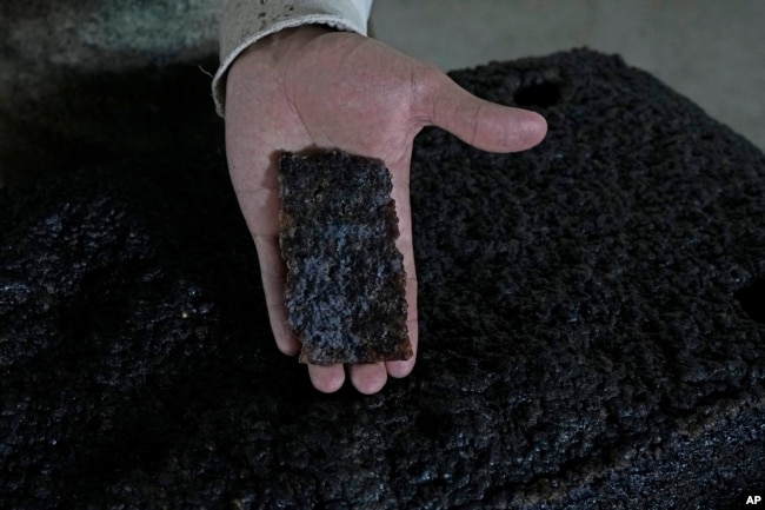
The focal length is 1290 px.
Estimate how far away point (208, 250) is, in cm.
72.5
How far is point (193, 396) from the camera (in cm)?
66.3
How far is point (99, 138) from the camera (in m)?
0.88
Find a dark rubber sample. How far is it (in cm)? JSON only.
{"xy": [343, 259], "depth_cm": 67.1}
